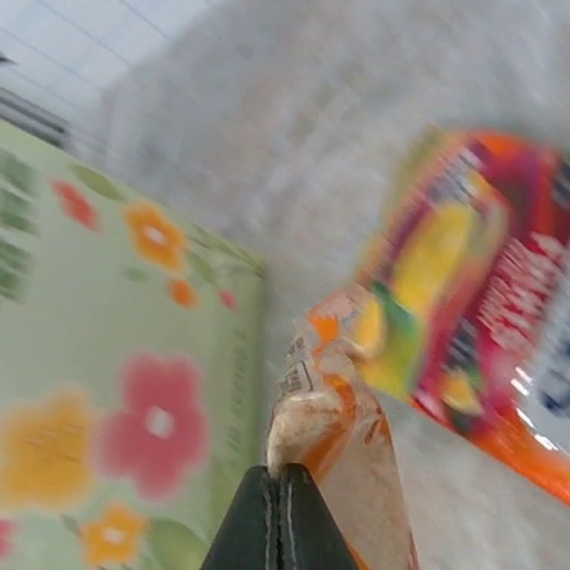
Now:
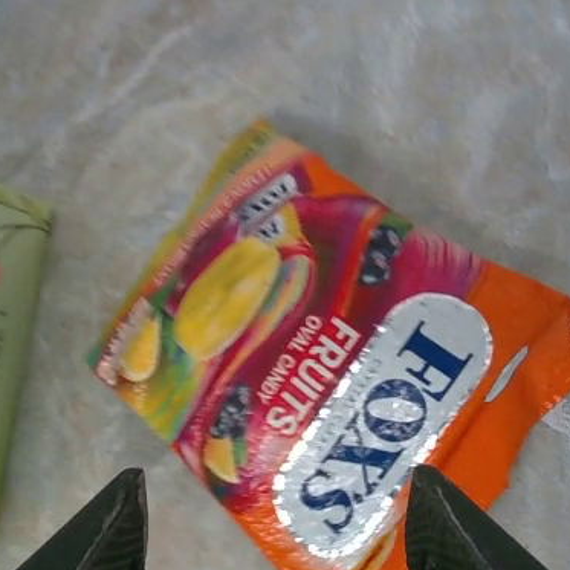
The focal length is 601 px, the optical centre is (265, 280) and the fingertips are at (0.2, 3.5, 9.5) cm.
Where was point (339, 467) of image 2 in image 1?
out of view
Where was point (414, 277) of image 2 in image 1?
out of view
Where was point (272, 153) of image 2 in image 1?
[447, 141]
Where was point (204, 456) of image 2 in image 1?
[442, 394]
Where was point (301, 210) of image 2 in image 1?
[485, 171]
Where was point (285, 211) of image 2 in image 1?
[470, 176]
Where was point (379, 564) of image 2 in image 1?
out of view
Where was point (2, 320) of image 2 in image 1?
[240, 340]
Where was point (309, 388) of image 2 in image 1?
[526, 301]
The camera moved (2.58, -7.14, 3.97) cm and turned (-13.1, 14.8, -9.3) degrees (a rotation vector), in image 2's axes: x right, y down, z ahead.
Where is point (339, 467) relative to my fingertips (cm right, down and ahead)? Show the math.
In image 1: out of view, so can't triangulate
Depth by eye: about 19.9 cm
Right of the camera = (x - centre x) * depth / focal length = (339 - 265) * 19.9 / 601 = 2.5 cm
Down from the camera = (y - centre y) * depth / focal length = (467 - 280) * 19.9 / 601 = 6.2 cm
Offset = (right, down, depth) - fingertips = (2.5, 6.2, 19.9) - (0.2, 3.5, 9.5) = (2.3, 2.7, 10.4) cm
Would the fingertips close on that exact spot? no
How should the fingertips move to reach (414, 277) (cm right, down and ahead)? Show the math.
In image 1: out of view, so can't triangulate
Depth by eye: about 19.8 cm
Right of the camera = (x - centre x) * depth / focal length = (414 - 265) * 19.8 / 601 = 4.9 cm
Down from the camera = (y - centre y) * depth / focal length = (277 - 280) * 19.8 / 601 = -0.1 cm
Offset = (right, down, depth) - fingertips = (4.9, -0.1, 19.8) - (0.2, 3.5, 9.5) = (4.7, -3.6, 10.3) cm
Would the fingertips close on that exact spot? no
